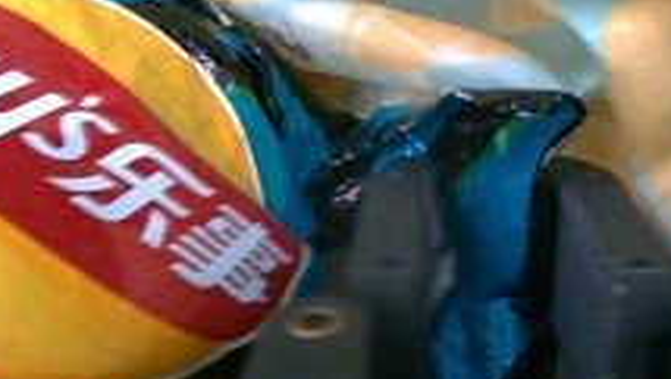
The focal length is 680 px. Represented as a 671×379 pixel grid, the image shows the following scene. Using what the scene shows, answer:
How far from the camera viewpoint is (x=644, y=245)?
72 millimetres

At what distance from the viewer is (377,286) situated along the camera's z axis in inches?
2.90

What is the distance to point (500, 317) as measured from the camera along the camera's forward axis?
0.295 ft

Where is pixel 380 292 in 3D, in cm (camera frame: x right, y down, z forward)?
(0.5, 1.1, 7.3)

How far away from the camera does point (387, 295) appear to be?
0.073m

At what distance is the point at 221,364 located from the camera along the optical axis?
0.080 metres

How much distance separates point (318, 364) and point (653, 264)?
0.120ft

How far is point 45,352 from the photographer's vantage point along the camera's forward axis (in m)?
0.081

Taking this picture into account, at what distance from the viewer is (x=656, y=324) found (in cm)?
6.8

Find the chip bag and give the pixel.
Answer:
[10, 186]

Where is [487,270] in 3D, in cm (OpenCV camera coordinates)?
(2.1, 1.1, 9.2)

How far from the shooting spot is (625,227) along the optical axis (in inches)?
3.02
